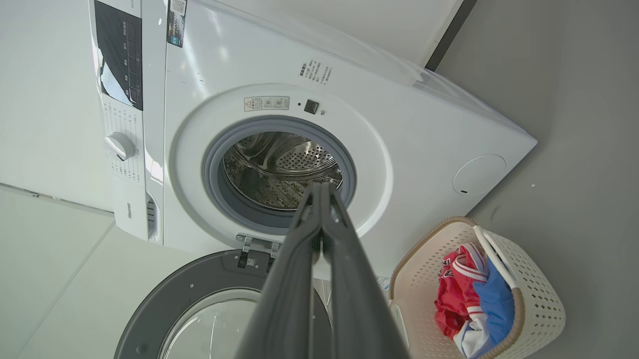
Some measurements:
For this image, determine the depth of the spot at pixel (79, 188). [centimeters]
128.0
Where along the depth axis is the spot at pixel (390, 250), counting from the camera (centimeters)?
68.5
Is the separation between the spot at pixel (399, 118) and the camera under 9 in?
no
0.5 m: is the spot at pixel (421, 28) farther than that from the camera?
yes
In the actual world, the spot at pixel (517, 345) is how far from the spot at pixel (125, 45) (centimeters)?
74.1
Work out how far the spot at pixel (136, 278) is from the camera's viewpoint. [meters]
1.181
